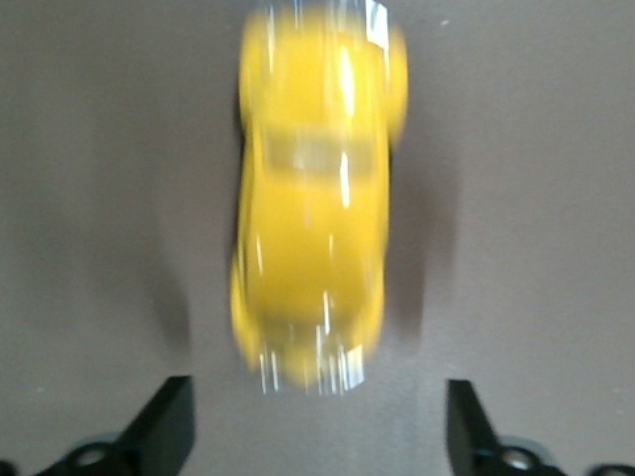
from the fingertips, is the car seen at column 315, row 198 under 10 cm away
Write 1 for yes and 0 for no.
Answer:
1
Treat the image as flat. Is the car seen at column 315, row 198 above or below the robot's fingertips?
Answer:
above
